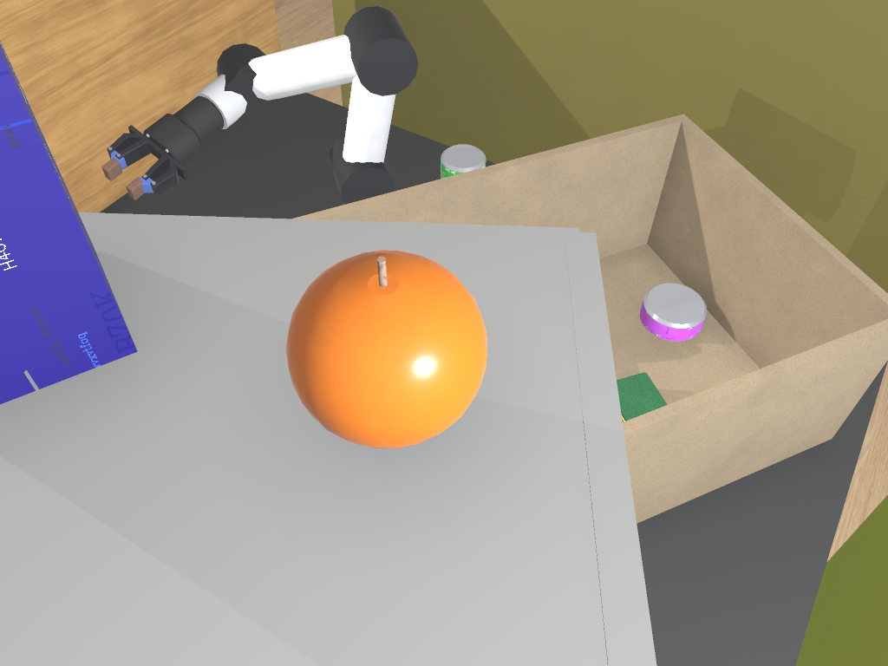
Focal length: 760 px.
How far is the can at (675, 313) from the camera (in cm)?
98.9
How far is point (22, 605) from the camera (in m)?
0.22
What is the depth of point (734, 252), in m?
0.99
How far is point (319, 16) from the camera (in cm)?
329.5
